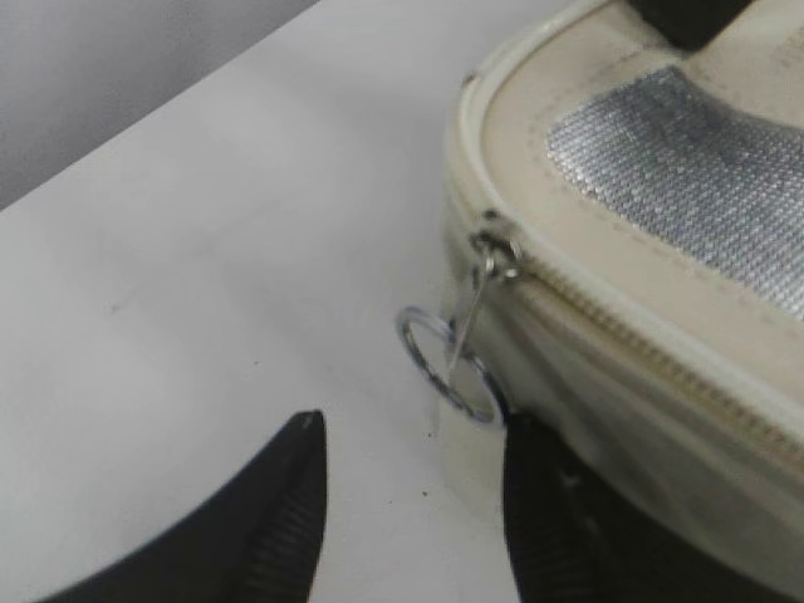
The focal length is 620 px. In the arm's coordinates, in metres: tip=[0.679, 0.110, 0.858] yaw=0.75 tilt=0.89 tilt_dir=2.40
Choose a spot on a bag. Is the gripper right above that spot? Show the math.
Bag: at (623, 219)
Spot straight below the gripper: (437, 532)
Error right in the image ≈ 0.035 m
Error up in the image ≈ 0.027 m
Image right, in the arm's axes = (cos(yaw), sin(yaw)) = (cos(0.75), sin(0.75)) = (0.732, 0.682)
Image up, in the arm's axes = (-sin(yaw), cos(yaw)) = (-0.682, 0.732)
Move = error right · image right + error up · image up = 0.035 · (0.732, 0.682) + 0.027 · (-0.682, 0.732) = (0.007, 0.044) m
Target = tip + move = (0.679, 0.110) + (0.007, 0.044) = (0.686, 0.154) m
Distance to move = √(0.007² + 0.044²) = 0.045 m
Lined up (within 0.02 m)? 0.045 ≥ 0.02, so no
